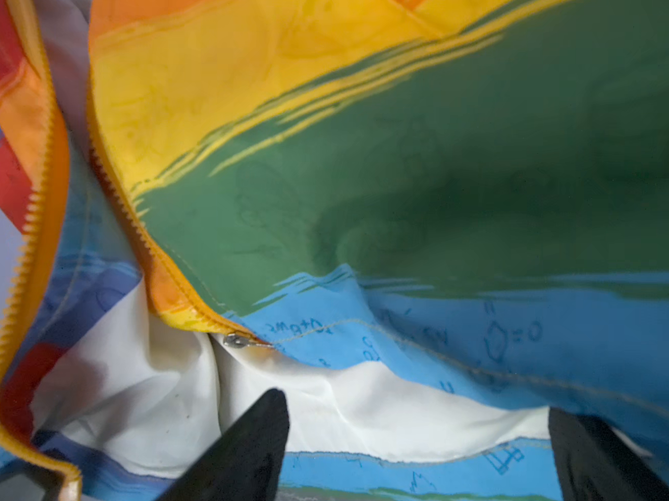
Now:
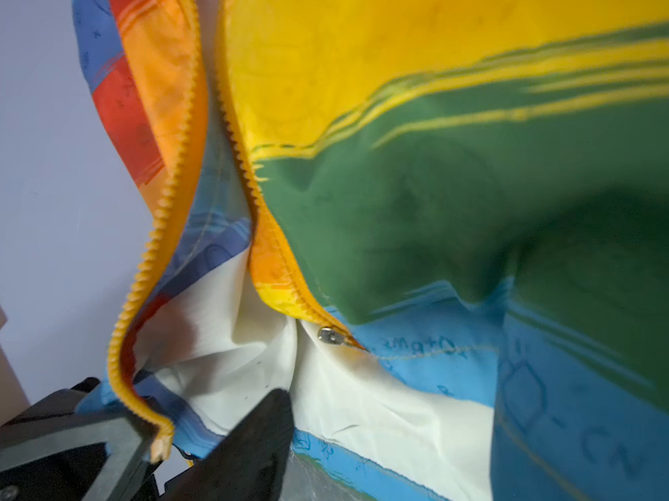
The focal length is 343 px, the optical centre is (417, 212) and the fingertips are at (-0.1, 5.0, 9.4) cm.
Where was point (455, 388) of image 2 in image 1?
[331, 360]
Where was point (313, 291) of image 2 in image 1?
[208, 303]
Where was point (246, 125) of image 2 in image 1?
[122, 172]
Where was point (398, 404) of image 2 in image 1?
[304, 384]
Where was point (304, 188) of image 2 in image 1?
[177, 211]
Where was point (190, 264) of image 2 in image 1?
[75, 308]
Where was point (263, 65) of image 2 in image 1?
[114, 119]
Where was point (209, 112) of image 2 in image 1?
[72, 164]
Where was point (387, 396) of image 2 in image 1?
[296, 380]
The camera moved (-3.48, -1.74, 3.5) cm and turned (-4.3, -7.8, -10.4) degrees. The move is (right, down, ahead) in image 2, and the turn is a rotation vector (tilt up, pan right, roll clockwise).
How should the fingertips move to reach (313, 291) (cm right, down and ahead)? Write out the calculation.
Match in image 1: (208, 303)
Lens distortion: small
Without the rotation = (208, 303) rotated by (4.3, 7.8, 10.4) degrees = (260, 239)
Parallax in x = 260 - 313 = -53 px
Pixels from centre = 260 - 417 = -157 px
Depth = (focal length × move right - pixels from centre × move ahead) / parallax = (343 × (-3.48) - (-157) × 3.5) / (-53) = (-1193.64 - (-549.5)) / (-53) = -644.14 / (-53) = 12.2 cm
Right of the camera ≈ -3.7 cm
Down from the camera ≈ 2.6 cm
Offset = (right, down, depth) - fingertips = (-3.7, 2.6, 12.2) - (-0.1, 5.0, 9.4) = (-3.6, -2.4, 2.8) cm
Between the fingers? no
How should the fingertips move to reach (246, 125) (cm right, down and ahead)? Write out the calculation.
Match in image 1: (122, 172)
Lens distortion: small
Without the rotation = (122, 172) rotated by (4.3, 7.8, 10.4) degrees = (204, 106)
Parallax in x = 204 - 246 = -42 px
Pixels from centre = 204 - 417 = -213 px
Depth = (focal length × move right - pixels from centre × move ahead) / parallax = (343 × (-3.48) - (-213) × 3.5) / (-42) = (-1193.64 - (-745.5)) / (-42) = -448.14 / (-42) = 10.7 cm
Right of the camera ≈ -5.3 cm
Down from the camera ≈ -2.5 cm
Offset = (right, down, depth) - fingertips = (-5.3, -2.5, 10.7) - (-0.1, 5.0, 9.4) = (-5.2, -7.5, 1.3) cm
Between the fingers? no
